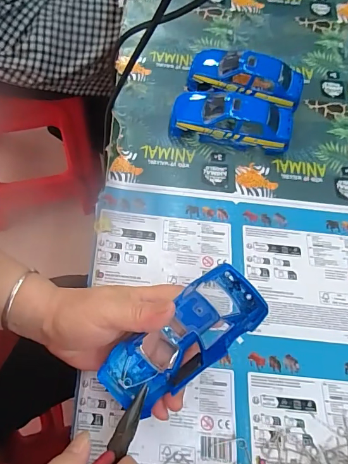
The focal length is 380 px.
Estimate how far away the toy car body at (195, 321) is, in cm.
29.3
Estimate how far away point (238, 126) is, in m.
0.394
